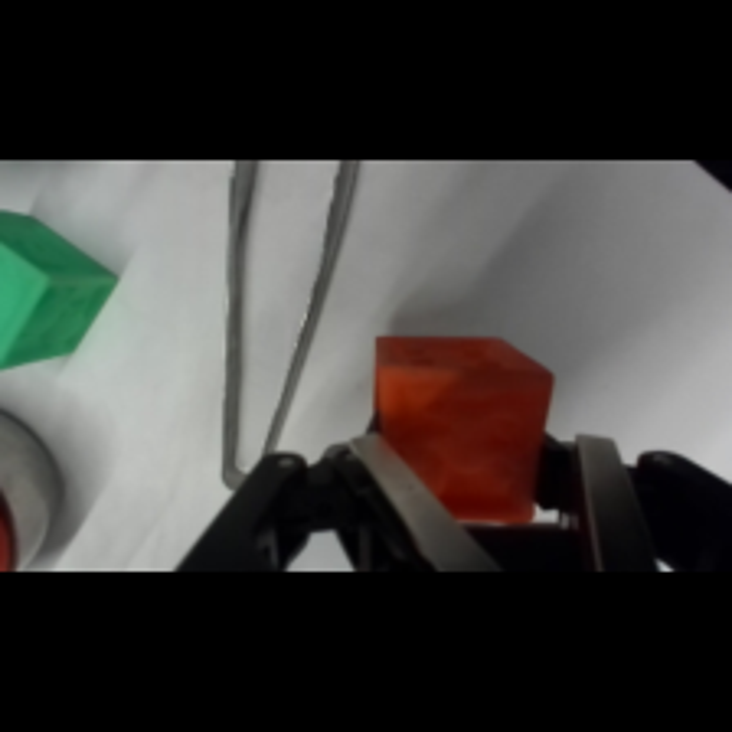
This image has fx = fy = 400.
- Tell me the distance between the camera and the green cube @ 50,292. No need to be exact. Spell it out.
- eighteen centimetres
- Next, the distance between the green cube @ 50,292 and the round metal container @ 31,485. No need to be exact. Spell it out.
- twelve centimetres
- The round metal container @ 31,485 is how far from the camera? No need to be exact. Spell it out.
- twenty-two centimetres
